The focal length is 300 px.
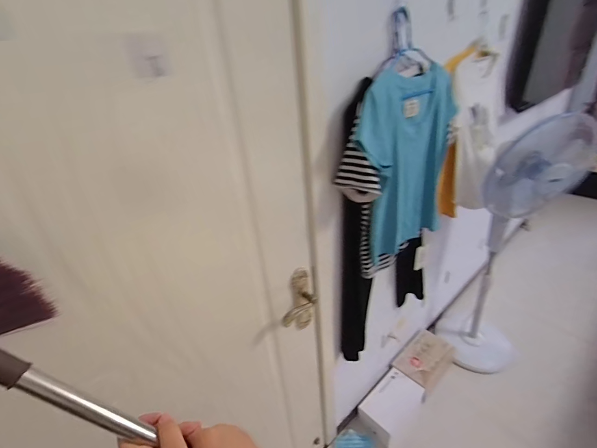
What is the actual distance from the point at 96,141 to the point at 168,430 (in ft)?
1.27

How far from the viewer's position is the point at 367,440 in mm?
1356

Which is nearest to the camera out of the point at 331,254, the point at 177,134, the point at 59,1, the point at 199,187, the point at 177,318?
the point at 59,1

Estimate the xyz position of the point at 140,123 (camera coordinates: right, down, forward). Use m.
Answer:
(-0.237, -0.151, 0.444)

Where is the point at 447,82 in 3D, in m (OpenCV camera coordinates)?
(0.459, -0.437, 0.913)

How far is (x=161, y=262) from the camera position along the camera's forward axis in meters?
0.53

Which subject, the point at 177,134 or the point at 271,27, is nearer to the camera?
the point at 177,134

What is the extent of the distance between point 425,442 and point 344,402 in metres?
0.53

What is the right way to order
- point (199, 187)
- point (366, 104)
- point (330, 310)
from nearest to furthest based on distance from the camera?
1. point (199, 187)
2. point (366, 104)
3. point (330, 310)

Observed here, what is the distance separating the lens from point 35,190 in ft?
1.27

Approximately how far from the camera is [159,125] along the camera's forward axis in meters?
0.46

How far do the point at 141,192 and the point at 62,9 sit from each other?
24.0 cm

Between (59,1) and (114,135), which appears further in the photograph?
(114,135)

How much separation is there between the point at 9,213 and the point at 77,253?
3.68 inches

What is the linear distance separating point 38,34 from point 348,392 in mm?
1484

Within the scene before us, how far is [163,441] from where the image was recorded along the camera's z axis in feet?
1.09

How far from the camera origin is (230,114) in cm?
52.6

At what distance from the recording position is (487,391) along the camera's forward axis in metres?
1.47

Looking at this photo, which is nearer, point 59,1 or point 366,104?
point 59,1

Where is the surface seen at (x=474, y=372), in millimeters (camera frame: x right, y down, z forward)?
(926, 779, 1556)

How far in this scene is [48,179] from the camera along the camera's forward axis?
1.291 ft

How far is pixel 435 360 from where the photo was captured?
161.5 centimetres

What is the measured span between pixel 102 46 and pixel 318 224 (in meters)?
0.55
